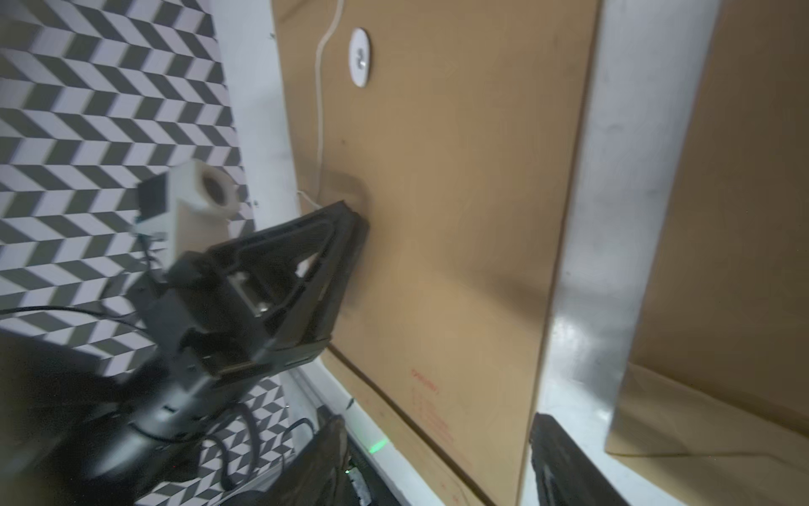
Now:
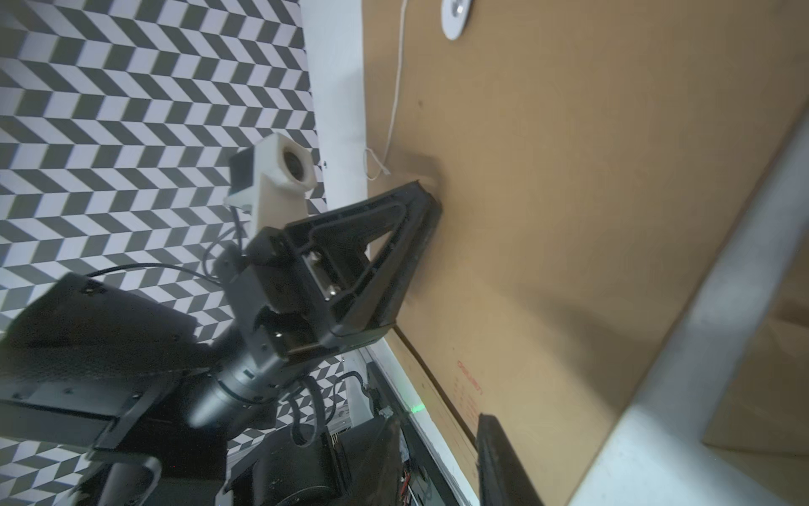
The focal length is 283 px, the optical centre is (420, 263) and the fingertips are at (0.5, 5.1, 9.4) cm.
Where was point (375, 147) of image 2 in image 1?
[306, 188]
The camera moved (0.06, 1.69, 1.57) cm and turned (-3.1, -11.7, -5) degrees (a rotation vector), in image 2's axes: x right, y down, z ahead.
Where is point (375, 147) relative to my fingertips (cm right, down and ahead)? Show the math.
Same point in image 1: (306, 188)
Lens distortion: small, but non-square pixels can throw off triangulation
Depth by eye ≈ 24.0 cm
Right of the camera ≈ -3.9 cm
Down from the camera ≈ -9.2 cm
Offset = (right, down, depth) − fingertips = (-3.9, -9.2, 24.0) − (0.5, 5.1, 9.4) = (-4.4, -14.3, 14.6) cm
Would closing now pinch that exact spot? no
